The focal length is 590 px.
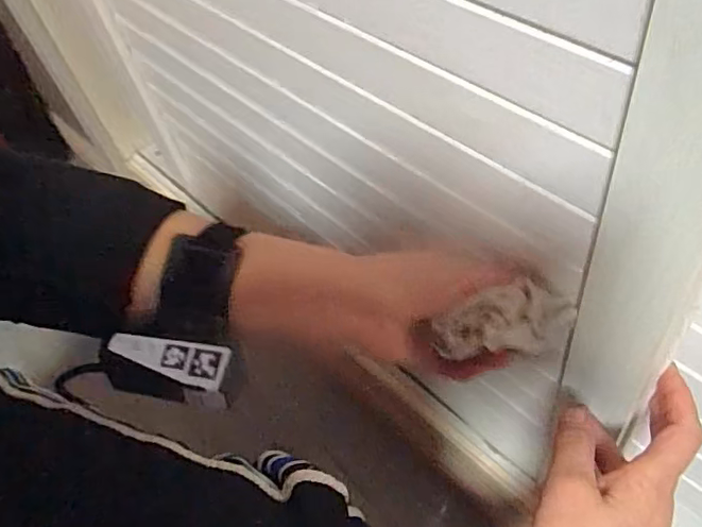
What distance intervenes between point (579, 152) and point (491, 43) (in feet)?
0.219

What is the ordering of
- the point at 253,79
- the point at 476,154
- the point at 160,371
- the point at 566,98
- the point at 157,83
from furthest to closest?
the point at 157,83 > the point at 253,79 > the point at 476,154 > the point at 160,371 > the point at 566,98

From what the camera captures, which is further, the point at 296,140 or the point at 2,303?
the point at 296,140

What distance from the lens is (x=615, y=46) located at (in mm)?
234

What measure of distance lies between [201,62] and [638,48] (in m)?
0.461

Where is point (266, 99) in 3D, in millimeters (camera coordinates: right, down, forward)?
(-68, -136, 526)

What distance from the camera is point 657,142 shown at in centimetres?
23.5

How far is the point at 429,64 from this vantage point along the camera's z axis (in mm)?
331

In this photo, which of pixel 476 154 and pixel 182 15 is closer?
pixel 476 154

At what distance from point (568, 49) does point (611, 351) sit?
0.173m

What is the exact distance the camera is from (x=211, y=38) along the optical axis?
537mm

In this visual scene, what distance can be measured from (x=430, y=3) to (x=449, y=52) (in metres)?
0.025

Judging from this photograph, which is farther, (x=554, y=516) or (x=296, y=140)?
(x=296, y=140)

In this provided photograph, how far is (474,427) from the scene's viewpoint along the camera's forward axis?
577 mm

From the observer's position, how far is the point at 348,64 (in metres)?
0.395

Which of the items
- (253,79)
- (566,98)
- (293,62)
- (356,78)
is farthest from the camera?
(253,79)

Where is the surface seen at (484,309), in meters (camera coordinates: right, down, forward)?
(0.080, 0.028, 0.345)

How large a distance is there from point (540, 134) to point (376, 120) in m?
0.141

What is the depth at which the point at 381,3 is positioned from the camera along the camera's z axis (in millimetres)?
334

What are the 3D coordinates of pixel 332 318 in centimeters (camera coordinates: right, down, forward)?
(-0.9, 3.2, 34.3)

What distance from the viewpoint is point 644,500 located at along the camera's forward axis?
0.900 feet

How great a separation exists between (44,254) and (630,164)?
0.312 metres

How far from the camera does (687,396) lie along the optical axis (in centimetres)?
30.6
